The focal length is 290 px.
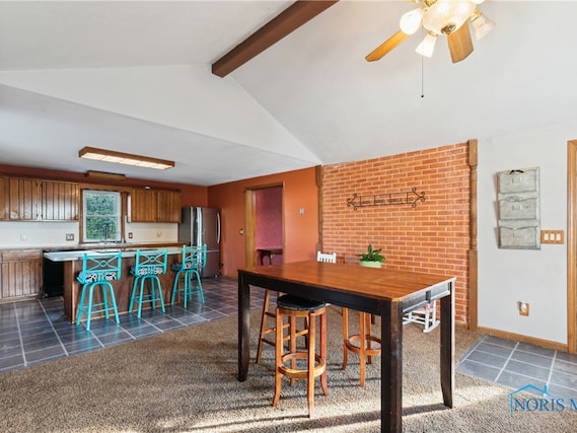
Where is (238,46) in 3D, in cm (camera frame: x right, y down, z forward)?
(-45, -154, 267)

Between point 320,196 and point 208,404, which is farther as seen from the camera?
point 320,196

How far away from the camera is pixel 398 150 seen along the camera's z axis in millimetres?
3933

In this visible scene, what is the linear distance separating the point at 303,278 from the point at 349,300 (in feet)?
1.39

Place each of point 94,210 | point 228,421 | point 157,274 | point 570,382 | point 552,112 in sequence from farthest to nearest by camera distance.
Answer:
point 94,210 > point 157,274 > point 552,112 > point 570,382 > point 228,421

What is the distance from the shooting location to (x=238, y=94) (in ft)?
11.5

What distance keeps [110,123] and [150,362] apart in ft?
7.44

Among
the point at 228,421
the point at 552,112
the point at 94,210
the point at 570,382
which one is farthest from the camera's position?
the point at 94,210

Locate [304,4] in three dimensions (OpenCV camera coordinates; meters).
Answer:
(0.11, -1.47, 2.04)

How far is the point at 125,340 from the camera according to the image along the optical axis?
3.14 m

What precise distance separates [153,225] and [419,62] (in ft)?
20.0

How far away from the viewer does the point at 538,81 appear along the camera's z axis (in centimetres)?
250

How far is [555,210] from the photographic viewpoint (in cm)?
286

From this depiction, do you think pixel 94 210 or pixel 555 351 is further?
pixel 94 210

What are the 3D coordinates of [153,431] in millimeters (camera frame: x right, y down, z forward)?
(-808, 1289, 1777)

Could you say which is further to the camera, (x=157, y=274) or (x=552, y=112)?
(x=157, y=274)

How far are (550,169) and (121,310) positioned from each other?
5.34 meters

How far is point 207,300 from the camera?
4753 millimetres

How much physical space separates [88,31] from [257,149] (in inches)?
86.5

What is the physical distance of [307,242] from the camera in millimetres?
5128

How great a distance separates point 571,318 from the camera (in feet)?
9.10

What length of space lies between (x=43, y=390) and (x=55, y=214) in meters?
4.09

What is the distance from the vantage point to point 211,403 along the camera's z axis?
2048mm
